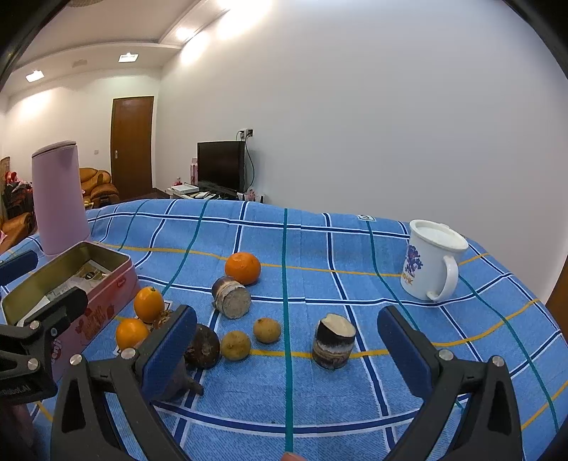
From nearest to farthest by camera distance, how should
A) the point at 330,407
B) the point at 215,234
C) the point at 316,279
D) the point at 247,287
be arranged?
the point at 330,407 < the point at 247,287 < the point at 316,279 < the point at 215,234

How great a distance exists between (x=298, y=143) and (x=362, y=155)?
1.599ft

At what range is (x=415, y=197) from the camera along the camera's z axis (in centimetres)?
103.1

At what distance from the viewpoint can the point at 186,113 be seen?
2343mm

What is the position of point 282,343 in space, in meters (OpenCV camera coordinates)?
(-0.004, 0.096, 0.197)

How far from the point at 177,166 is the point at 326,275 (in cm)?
322.8

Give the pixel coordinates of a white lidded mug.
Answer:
(431, 262)

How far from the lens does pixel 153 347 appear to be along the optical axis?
0.065 m

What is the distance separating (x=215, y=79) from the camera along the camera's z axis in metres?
1.813

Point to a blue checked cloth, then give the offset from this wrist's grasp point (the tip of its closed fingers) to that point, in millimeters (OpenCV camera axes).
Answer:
[284,248], offset (-4, -29, 226)

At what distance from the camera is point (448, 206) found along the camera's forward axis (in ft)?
2.993

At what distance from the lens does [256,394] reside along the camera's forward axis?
14.1 cm

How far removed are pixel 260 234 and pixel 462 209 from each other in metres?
1.104

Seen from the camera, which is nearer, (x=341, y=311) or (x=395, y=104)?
(x=341, y=311)

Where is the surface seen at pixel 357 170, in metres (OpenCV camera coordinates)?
(0.430, -0.450, 1.218)

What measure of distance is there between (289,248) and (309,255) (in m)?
0.035

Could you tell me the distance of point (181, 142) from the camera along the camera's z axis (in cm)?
257.2

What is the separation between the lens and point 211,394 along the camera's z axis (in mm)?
135

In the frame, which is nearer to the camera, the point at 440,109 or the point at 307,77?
the point at 440,109
